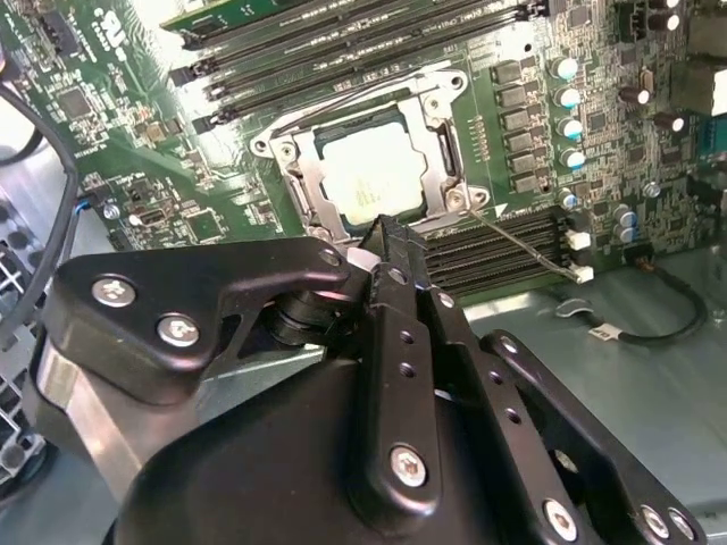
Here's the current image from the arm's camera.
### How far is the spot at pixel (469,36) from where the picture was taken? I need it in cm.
Looks like 18.7 cm.

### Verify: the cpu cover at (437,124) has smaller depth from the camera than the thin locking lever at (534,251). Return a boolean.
True

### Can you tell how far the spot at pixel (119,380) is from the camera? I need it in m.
It's roughly 0.066 m from the lens.

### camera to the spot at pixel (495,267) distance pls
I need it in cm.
That's 24.1 cm.

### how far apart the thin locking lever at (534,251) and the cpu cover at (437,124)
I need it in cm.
I'd say 8.5 cm.

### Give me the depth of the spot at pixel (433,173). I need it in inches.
Close to 8.3 in.

